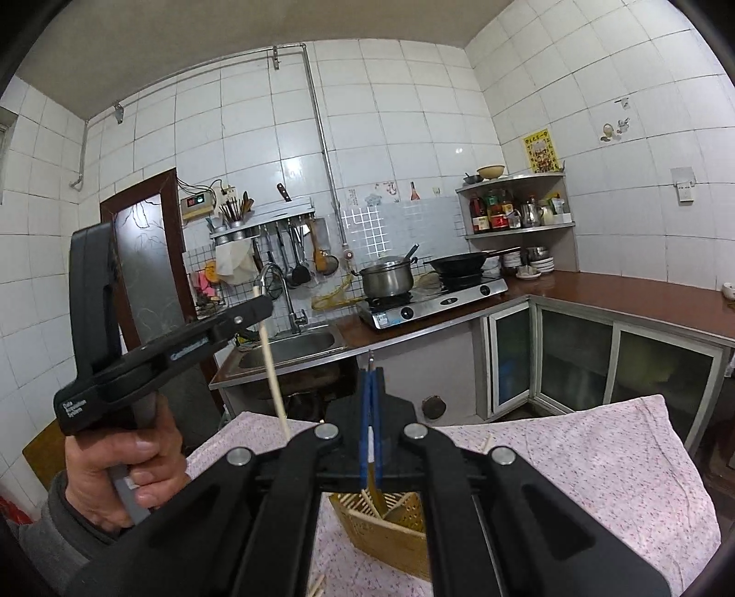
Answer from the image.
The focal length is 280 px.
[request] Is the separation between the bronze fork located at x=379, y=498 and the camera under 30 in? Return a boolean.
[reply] true
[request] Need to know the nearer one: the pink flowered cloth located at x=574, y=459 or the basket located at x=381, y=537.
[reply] the basket
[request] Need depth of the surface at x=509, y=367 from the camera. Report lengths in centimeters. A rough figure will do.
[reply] approx. 134 cm
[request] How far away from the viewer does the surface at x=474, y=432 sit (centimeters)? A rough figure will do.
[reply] approx. 49 cm
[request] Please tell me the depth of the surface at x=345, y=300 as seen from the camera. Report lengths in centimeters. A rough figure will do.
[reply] approx. 164 cm
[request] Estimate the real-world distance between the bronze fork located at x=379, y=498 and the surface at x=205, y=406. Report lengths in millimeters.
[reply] approx. 1723 mm
